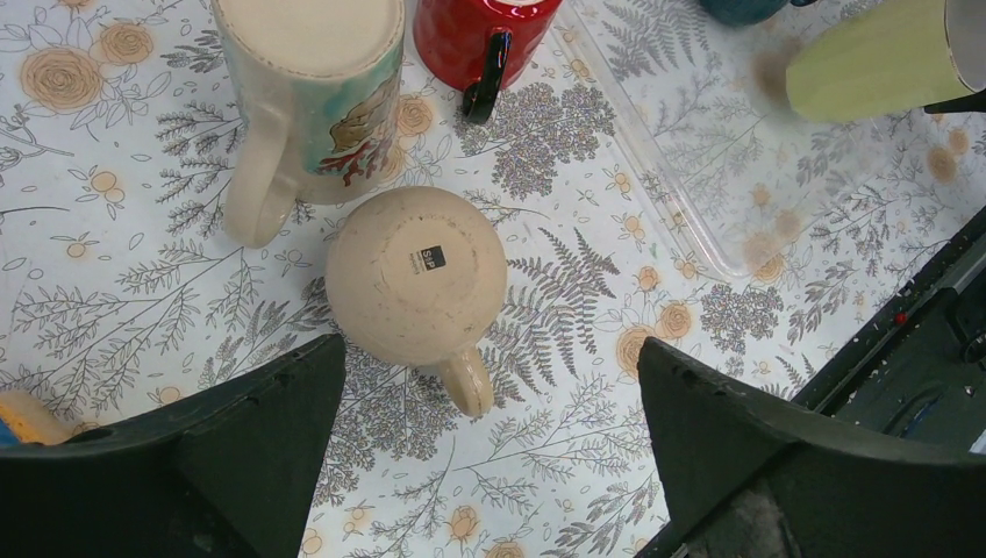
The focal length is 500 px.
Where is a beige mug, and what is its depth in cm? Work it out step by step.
Location: (415, 267)
Endpoints: (387, 361), (481, 213)
Apparent size = sqrt((481 - 387)^2 + (361 - 213)^2) = 175 px
True size: about 9.2 cm
Depth = focal length * true size / apparent size = 500 * 9.2 / 175 = 26.3 cm
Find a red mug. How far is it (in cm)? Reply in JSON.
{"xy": [477, 35], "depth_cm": 30.2}
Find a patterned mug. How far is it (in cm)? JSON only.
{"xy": [313, 51], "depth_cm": 19.6}
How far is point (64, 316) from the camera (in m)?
0.28
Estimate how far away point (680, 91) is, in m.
0.42
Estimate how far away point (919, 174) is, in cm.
49.2
